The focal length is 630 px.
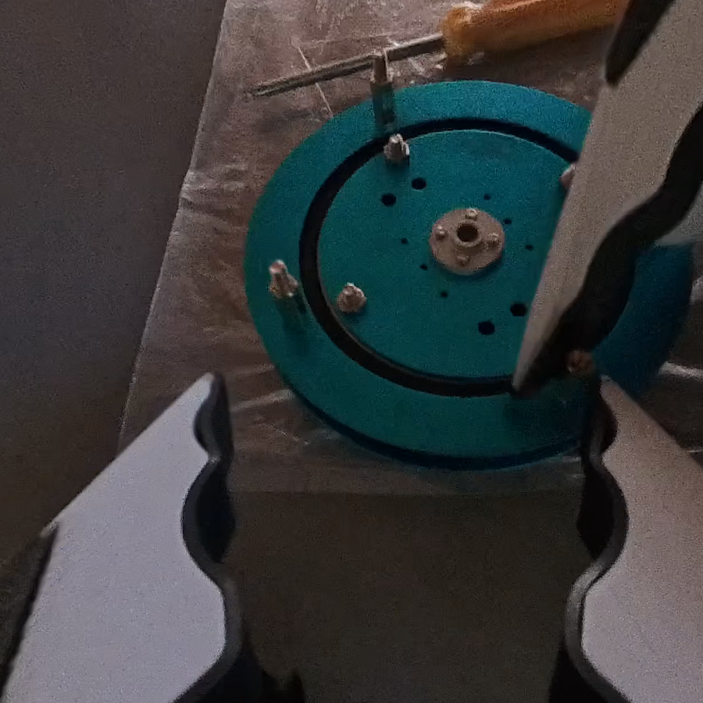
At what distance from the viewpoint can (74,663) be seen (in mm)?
70

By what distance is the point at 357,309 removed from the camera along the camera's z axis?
168 mm

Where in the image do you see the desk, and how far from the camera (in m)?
(30, 255), 0.227 m

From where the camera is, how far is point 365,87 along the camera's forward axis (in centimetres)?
24.8

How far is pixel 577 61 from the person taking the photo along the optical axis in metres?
0.241

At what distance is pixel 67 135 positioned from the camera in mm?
252

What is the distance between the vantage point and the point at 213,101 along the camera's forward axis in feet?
0.826

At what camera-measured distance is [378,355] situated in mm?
163

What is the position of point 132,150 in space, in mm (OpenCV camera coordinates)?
(-75, -68, 245)

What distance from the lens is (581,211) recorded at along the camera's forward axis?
0.129m

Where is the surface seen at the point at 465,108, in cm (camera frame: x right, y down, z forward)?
(3.6, -7.0, 19.6)
